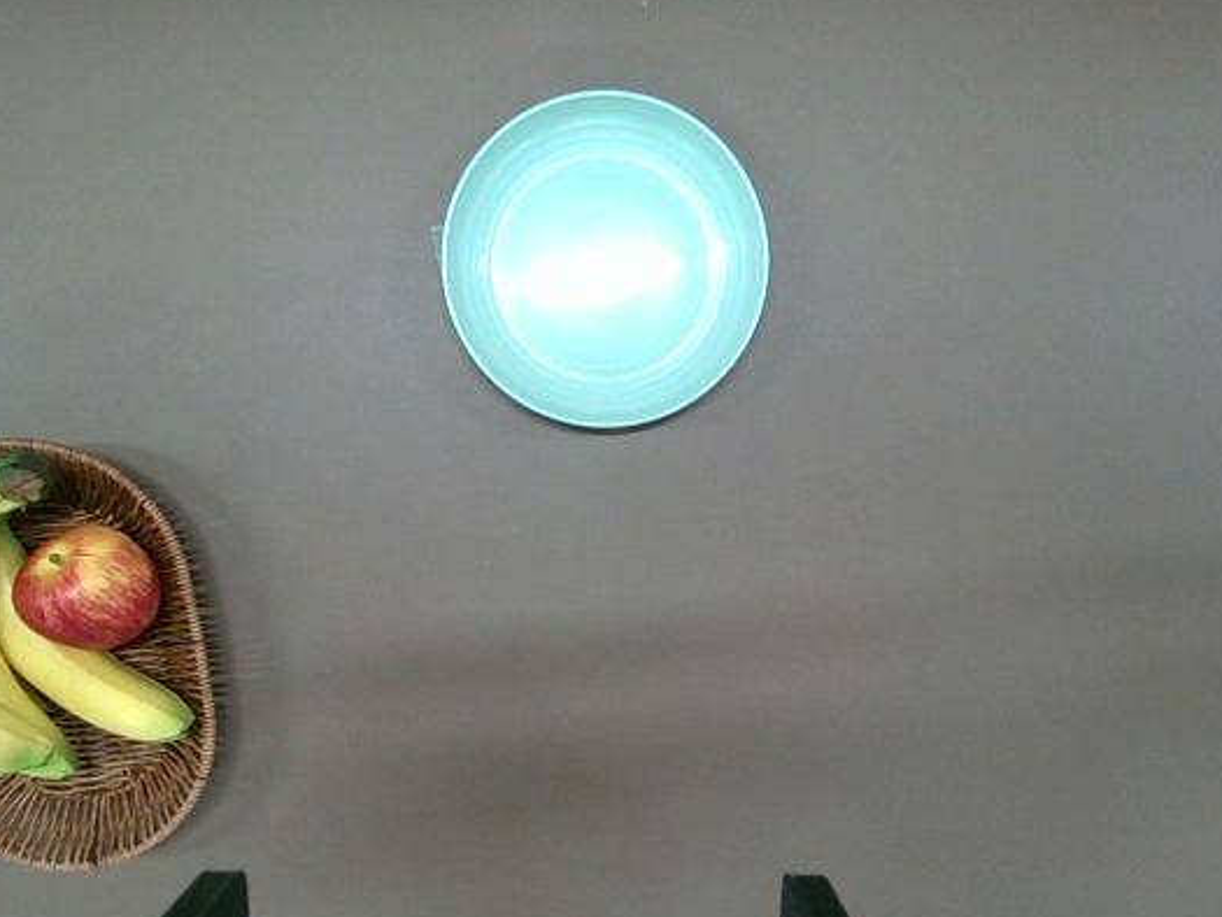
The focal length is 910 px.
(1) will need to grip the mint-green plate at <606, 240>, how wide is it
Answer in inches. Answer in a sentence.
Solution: Edge to edge, the mint-green plate at <606, 240> spans 7.8 in.
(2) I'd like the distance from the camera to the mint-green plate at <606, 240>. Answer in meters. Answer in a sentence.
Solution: From where the picture was taken, the mint-green plate at <606, 240> is about 0.555 m away.
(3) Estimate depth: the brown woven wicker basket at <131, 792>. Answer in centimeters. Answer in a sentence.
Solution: The brown woven wicker basket at <131, 792> is at a depth of 59.2 cm.
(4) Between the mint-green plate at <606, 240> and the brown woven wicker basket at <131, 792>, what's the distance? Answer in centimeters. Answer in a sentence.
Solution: The direct distance between the mint-green plate at <606, 240> and the brown woven wicker basket at <131, 792> works out to 47.1 cm.
